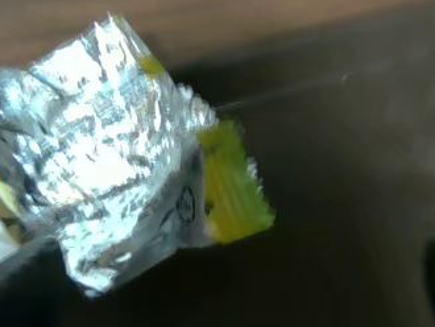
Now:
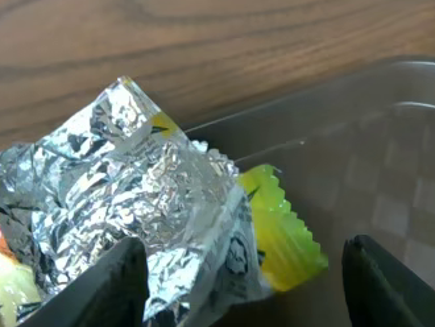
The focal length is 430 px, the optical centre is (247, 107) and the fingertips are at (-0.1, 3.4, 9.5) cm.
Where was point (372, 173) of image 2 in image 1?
[413, 114]
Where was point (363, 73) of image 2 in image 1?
[410, 13]
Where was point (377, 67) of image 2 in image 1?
[427, 9]
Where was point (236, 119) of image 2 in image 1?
[274, 52]
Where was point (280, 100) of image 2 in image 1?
[319, 38]
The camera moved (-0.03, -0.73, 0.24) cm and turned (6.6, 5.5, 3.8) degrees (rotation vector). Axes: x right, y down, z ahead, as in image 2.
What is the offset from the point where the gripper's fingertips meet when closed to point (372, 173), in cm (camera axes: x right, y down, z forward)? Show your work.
Match in image 1: (413, 114)
Lens distortion: small
Corrected for the turn = (413, 114) rotated by (-6.6, -5.5, -3.8) degrees = (370, 153)
Shift in y = 153 - 173 = -20 px
Pixels from centre = 153 - 107 = 46 px
Depth = (focal length * move down - pixels from centre * move ahead) / shift = (430 * (-0.73) - 46 * 0.24) / (-20) = (-313.9 - 11.04) / (-20) = -324.94 / (-20) = 16.2 cm
Right of the camera = (x - centre x) * depth / focal length = (372 - 247) * 16.2 / 430 = 4.7 cm
Down from the camera = (y - centre y) * depth / focal length = (173 - 107) * 16.2 / 430 = 2.5 cm
From the fingertips = (right, down, depth) - fingertips = (4.7, 2.5, 16.2) - (-0.1, 3.4, 9.5) = (4.8, -0.9, 6.7) cm
Between the fingers? no
